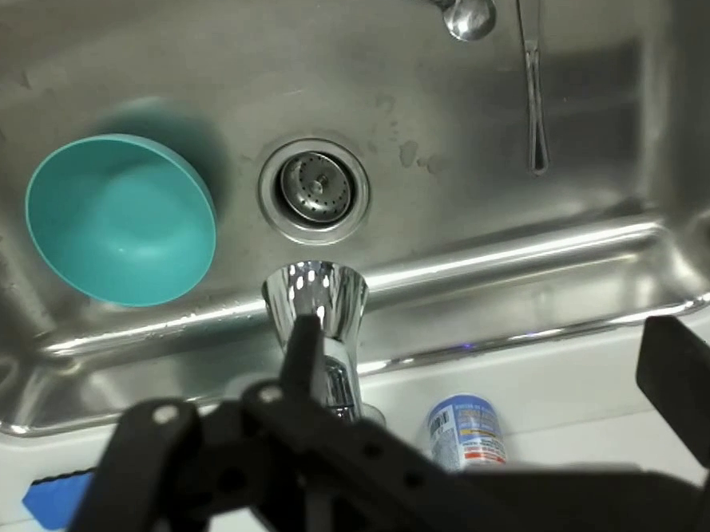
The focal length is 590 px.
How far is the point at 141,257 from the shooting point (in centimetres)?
61.4

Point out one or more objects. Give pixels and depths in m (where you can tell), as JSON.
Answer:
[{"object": "spout", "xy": [317, 292]}, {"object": "thin utensil", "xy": [533, 110], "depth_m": 0.555}]

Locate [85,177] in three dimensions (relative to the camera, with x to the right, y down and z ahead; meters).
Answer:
(-0.259, -0.085, 0.571)

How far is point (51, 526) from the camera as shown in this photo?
610 millimetres

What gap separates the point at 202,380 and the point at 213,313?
73 millimetres

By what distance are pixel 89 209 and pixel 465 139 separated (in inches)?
14.91

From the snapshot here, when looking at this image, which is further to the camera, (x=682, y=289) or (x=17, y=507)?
(x=17, y=507)

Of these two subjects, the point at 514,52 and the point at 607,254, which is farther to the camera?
the point at 607,254

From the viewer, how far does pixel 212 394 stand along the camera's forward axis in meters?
0.628

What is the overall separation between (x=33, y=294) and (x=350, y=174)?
0.368m

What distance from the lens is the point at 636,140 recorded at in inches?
22.21

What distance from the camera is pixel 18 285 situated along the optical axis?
2.085ft

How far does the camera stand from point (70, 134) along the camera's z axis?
0.573 meters

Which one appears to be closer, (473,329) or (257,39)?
(257,39)

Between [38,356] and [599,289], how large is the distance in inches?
23.46

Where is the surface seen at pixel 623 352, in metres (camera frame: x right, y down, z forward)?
(0.244, 0.079, 0.526)

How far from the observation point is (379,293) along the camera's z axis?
2.050 feet

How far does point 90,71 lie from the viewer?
54.4 cm
